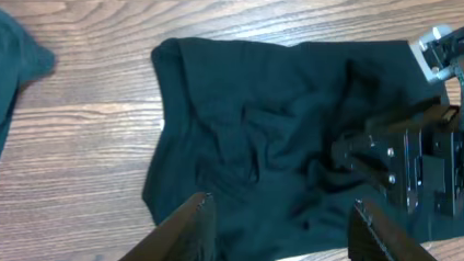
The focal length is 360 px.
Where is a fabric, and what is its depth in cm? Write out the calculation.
Location: (263, 100)
Endpoints: (292, 254), (295, 46)
Size in pixels = √((295 - 292)² + (254 - 46)²) = 208 px
True size ≈ 25.2 cm
Depth = focal length × true size / size in pixels = 360 × 25.2 / 208 = 43.6 cm
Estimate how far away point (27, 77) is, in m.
0.36
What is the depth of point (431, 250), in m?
0.46
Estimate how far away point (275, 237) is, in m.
0.41
